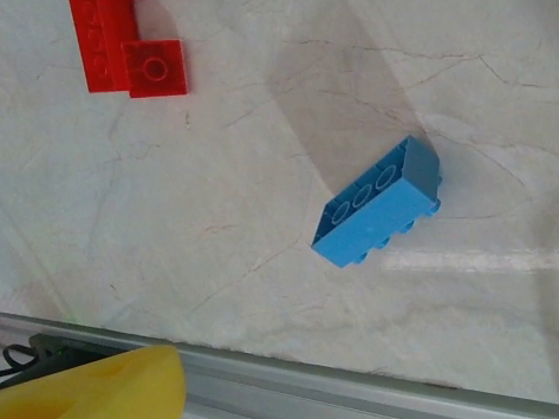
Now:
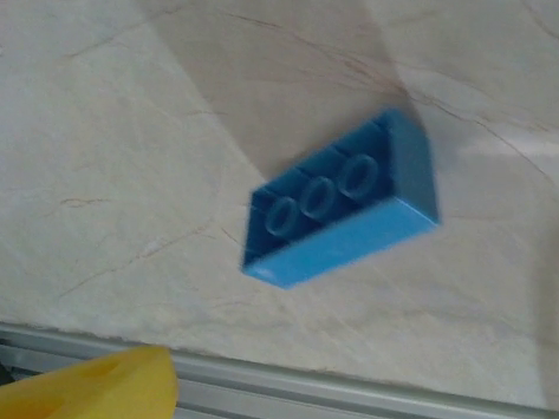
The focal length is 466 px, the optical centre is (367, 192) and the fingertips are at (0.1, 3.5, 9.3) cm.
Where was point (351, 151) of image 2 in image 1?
[384, 166]
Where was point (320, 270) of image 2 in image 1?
[363, 252]
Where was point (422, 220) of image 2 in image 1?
[423, 199]
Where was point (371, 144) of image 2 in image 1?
[395, 158]
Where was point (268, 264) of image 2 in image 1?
[326, 239]
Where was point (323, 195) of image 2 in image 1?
[365, 193]
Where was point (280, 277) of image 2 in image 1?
[335, 256]
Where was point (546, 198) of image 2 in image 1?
[523, 198]
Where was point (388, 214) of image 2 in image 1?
[398, 193]
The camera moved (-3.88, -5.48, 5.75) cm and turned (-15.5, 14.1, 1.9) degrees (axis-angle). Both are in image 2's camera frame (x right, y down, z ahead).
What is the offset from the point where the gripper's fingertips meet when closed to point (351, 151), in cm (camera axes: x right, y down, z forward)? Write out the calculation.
Same point in image 1: (384, 166)
Lens distortion: small
Corrected for the turn = (384, 166) rotated by (15.5, -14.1, -1.9) degrees = (262, 33)
Shift in y = 33 - 151 = -118 px
Pixels from centre = 33 - 192 = -159 px
Depth = (focal length * move down - pixels from centre * move ahead) / shift = (466 * (-5.48) - (-159) * 5.75) / (-118) = (-2553.68 - (-914.25)) / (-118) = -1639.43 / (-118) = 13.9 cm
Right of the camera = (x - centre x) * depth / focal length = (351 - 367) * 13.9 / 466 = -0.5 cm
Down from the camera = (y - centre y) * depth / focal length = (151 - 192) * 13.9 / 466 = -1.2 cm
Offset = (right, down, depth) - fingertips = (-0.5, -1.2, 13.9) - (0.1, 3.5, 9.3) = (-0.6, -4.7, 4.6) cm
Between the fingers? no
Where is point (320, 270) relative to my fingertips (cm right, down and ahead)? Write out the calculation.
Same point in image 1: (363, 252)
Lens distortion: small
Corrected for the turn = (363, 252) rotated by (15.5, -14.1, -1.9) degrees = (245, 126)
Shift in y = 126 - 270 = -144 px
Pixels from centre = 126 - 192 = -66 px
Depth = (focal length * move down - pixels from centre * move ahead) / shift = (466 * (-5.48) - (-66) * 5.75) / (-144) = (-2553.68 - (-379.5)) / (-144) = -2174.18 / (-144) = 15.1 cm
Right of the camera = (x - centre x) * depth / focal length = (320 - 367) * 15.1 / 466 = -1.5 cm
Down from the camera = (y - centre y) * depth / focal length = (270 - 192) * 15.1 / 466 = 2.5 cm
Offset = (right, down, depth) - fingertips = (-1.5, 2.5, 15.1) - (0.1, 3.5, 9.3) = (-1.6, -1.0, 5.8) cm
Between the fingers? no
